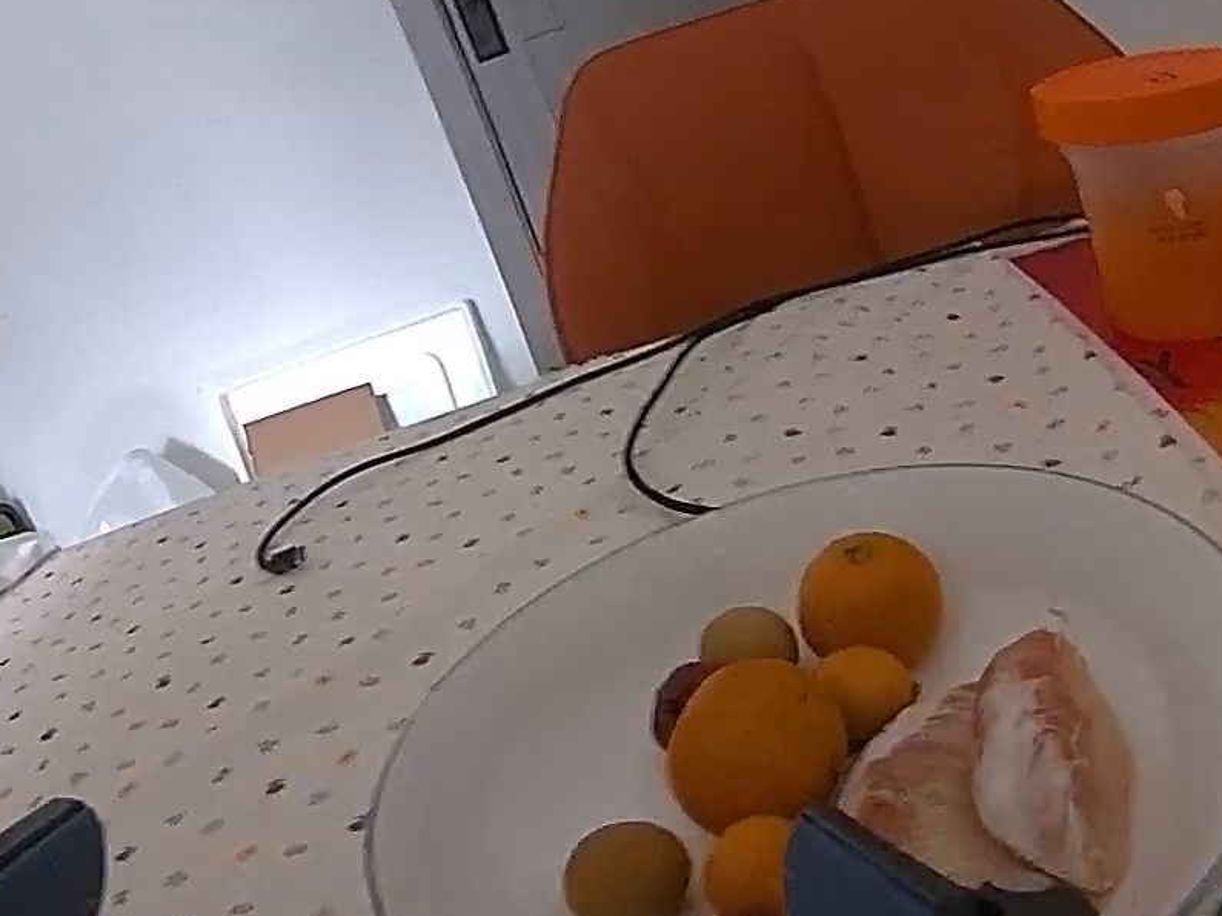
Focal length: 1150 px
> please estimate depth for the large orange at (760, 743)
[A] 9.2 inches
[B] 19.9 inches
[A]
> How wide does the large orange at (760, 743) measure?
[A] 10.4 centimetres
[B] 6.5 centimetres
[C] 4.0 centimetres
[C]
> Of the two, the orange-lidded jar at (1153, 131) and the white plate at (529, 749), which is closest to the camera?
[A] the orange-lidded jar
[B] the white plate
[B]
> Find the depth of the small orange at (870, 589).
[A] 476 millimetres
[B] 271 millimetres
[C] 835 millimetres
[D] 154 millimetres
[B]
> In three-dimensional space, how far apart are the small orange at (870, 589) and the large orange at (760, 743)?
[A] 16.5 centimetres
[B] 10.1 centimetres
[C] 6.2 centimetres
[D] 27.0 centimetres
[C]
